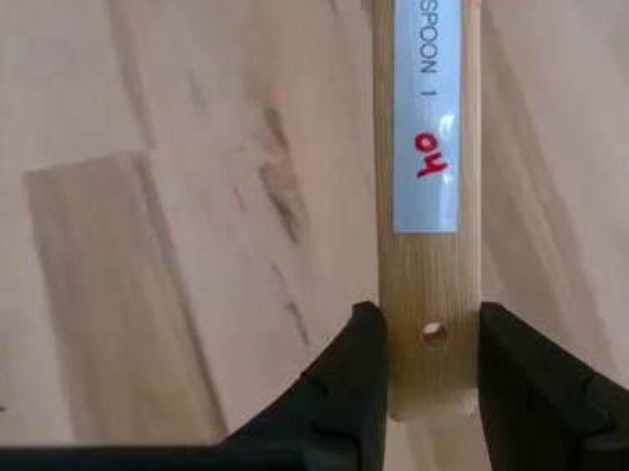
The 3D distance between the spot at pixel <148, 84> and the spot at pixel <462, 207> comes to 14.7 cm.
A string stretched from the spot at pixel <257, 94> to the spot at pixel <225, 223> would measure 5.1 cm.
In this image, the depth of the spot at pixel <462, 207> is roughly 9.7 cm.
From the lens, the spot at pixel <17, 32> is about 20.6 cm away.
